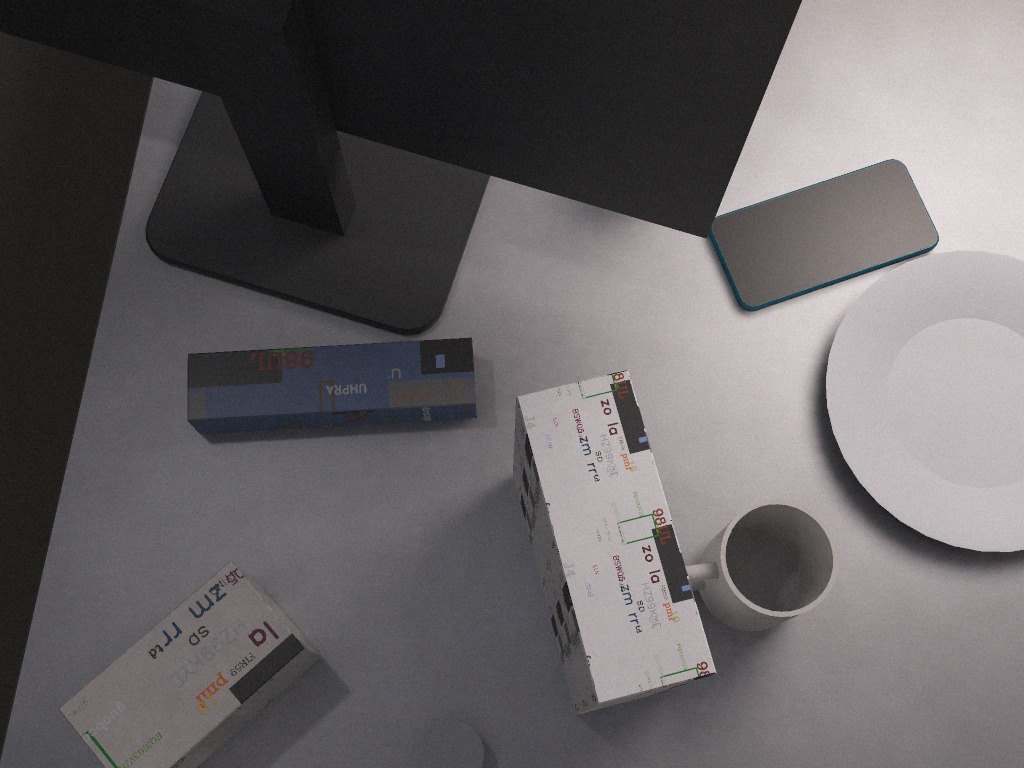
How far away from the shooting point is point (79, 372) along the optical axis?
4.922 ft

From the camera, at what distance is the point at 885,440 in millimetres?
867

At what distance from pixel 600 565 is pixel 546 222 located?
0.338m

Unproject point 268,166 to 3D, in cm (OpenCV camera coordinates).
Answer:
(-15.6, -13.9, 82.2)

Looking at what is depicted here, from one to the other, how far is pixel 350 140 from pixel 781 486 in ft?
1.280

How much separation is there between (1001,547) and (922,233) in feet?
0.745

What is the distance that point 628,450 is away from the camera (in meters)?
0.669

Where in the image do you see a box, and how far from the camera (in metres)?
(331, 386), 0.843 metres

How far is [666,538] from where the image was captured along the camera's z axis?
65.6 centimetres

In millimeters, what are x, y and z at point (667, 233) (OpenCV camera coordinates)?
(111, -108, 916)

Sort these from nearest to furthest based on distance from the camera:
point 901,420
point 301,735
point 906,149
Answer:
1. point 301,735
2. point 901,420
3. point 906,149

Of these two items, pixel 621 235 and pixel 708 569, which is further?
pixel 621 235

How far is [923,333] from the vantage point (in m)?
0.893

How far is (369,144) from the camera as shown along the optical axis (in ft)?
3.026

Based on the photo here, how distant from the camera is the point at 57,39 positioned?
803 millimetres

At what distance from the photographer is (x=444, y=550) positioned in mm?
852

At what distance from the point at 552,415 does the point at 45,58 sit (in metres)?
0.870

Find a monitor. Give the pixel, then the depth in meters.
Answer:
(433, 91), 0.713 meters

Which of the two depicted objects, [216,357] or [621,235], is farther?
[621,235]
